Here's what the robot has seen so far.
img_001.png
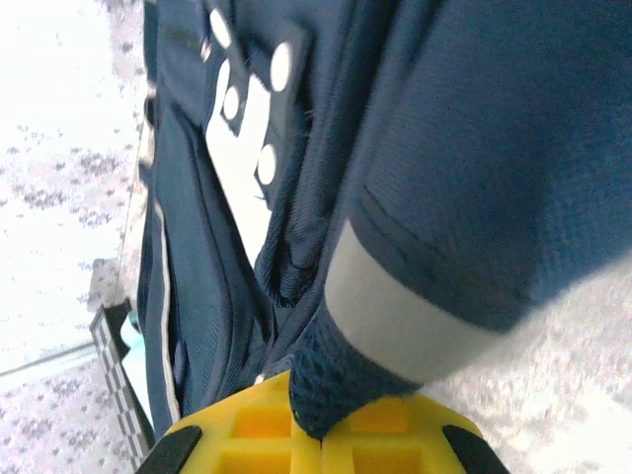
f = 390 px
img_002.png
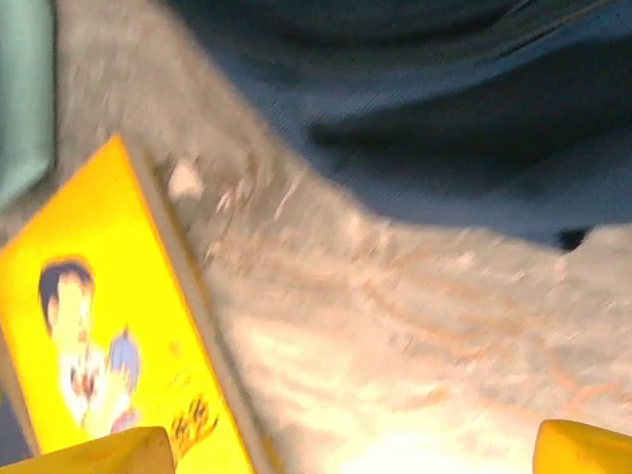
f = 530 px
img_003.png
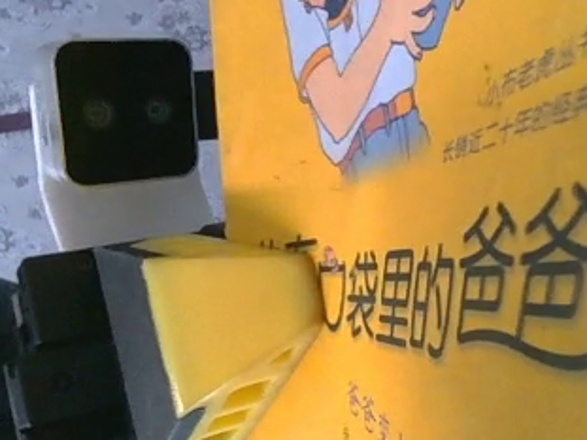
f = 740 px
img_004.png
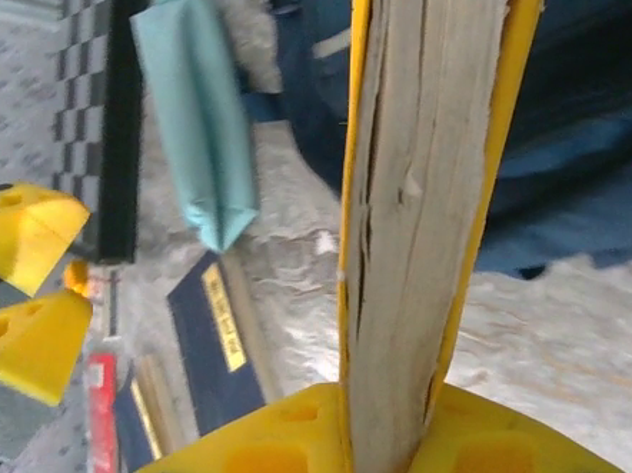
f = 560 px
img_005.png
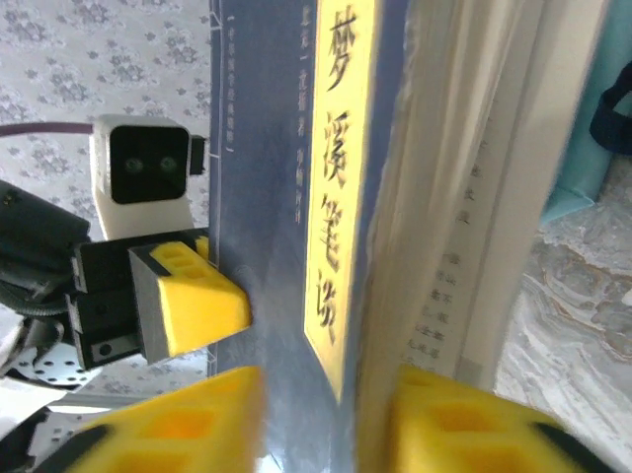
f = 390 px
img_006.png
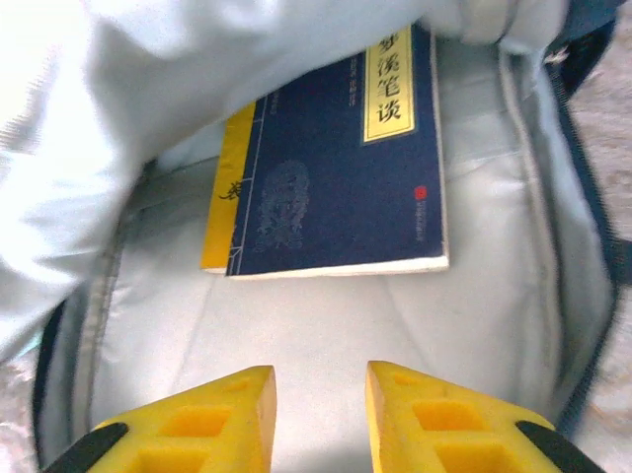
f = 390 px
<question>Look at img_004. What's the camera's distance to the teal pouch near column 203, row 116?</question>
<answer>479 mm</answer>
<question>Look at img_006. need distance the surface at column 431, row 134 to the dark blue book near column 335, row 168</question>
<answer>55 mm</answer>
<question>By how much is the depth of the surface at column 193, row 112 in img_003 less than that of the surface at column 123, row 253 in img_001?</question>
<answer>410 mm</answer>
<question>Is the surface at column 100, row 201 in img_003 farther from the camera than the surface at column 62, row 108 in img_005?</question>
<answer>no</answer>
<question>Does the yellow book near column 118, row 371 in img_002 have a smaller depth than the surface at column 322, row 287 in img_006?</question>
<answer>no</answer>
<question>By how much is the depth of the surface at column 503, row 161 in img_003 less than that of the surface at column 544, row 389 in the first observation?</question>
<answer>110 mm</answer>
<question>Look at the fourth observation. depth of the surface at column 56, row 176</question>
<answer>756 mm</answer>
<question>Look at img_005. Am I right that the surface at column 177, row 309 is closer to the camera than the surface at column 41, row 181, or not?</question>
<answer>yes</answer>
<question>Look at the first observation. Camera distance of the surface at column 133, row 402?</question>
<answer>614 mm</answer>
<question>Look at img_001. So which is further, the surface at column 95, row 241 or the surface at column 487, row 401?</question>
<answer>the surface at column 95, row 241</answer>
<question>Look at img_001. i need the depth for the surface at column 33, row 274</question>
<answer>623 mm</answer>
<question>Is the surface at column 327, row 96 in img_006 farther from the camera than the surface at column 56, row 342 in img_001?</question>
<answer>no</answer>
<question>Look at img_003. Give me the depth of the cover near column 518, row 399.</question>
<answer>64 mm</answer>
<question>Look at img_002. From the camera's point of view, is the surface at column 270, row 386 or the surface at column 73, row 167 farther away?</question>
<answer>the surface at column 73, row 167</answer>
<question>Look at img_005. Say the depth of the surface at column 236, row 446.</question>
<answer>71 mm</answer>
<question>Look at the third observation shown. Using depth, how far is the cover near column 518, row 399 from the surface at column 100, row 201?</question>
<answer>174 mm</answer>
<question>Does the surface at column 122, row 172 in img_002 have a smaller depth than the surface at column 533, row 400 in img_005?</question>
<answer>yes</answer>
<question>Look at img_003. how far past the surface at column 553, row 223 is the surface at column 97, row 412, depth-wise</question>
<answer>140 mm</answer>
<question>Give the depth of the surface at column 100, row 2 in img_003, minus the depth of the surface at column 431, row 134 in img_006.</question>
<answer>482 mm</answer>
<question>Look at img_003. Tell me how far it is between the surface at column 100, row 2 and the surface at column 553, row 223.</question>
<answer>691 mm</answer>
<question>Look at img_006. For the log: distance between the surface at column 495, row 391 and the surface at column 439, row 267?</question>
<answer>60 mm</answer>
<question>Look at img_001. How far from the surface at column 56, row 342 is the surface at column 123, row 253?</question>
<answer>351 mm</answer>
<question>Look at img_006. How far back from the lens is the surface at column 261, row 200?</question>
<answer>236 mm</answer>
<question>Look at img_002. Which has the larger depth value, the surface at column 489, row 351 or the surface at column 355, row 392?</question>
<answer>the surface at column 355, row 392</answer>
